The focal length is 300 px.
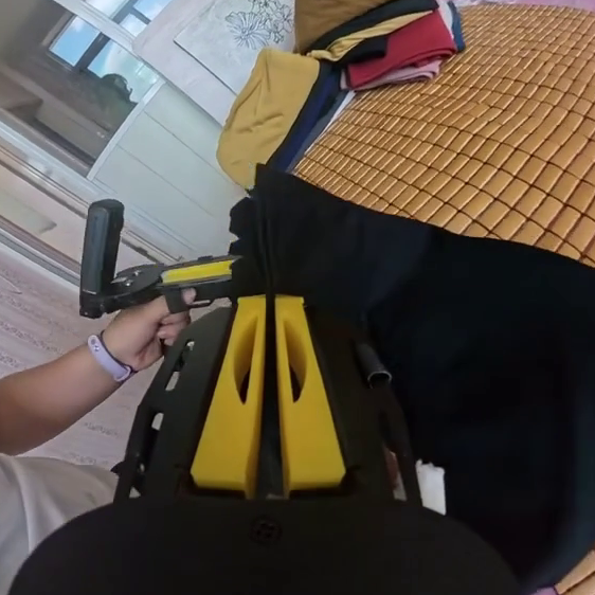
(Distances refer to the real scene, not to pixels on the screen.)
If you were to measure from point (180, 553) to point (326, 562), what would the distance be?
2.5cm

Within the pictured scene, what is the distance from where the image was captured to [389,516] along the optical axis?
0.046 meters

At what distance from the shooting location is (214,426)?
0.221 feet

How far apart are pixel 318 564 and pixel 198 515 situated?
0.92 inches

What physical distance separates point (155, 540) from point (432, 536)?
0.051m

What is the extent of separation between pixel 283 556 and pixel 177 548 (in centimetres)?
1.9

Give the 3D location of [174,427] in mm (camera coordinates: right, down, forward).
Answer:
(-30, 32, 65)

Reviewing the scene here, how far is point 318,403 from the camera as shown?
0.075 metres

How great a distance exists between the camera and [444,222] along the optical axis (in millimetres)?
368

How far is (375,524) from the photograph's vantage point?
0.147ft

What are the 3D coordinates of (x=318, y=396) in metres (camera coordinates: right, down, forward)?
(0.006, 0.026, 0.077)

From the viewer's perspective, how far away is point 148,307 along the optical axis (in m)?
0.276

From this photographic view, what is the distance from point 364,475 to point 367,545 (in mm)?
18

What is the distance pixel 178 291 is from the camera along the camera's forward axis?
10.79 inches

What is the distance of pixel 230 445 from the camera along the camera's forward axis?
0.208 feet

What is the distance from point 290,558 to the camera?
0.039 metres

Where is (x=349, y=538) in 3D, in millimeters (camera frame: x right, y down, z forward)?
(10, 43, 43)
